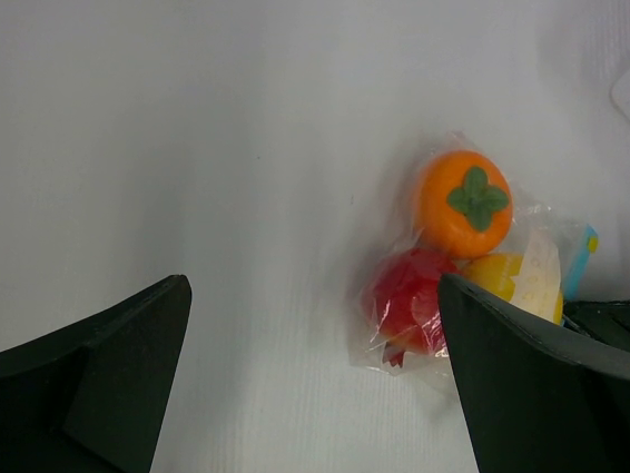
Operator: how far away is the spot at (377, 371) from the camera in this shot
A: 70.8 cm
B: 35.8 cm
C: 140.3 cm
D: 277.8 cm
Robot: B
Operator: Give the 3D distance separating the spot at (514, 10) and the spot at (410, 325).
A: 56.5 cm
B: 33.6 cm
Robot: B
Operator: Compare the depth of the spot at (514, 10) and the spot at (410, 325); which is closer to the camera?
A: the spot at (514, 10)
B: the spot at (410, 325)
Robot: B
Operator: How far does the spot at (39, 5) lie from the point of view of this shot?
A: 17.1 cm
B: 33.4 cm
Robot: B
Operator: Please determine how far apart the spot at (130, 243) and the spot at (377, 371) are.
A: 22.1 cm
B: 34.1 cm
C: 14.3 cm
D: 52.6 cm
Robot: A
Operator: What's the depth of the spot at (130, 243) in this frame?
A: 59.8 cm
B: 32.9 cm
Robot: B
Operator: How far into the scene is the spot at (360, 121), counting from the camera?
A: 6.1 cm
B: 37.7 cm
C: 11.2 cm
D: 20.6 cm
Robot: B
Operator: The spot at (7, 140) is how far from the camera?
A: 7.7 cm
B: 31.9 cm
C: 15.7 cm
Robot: B
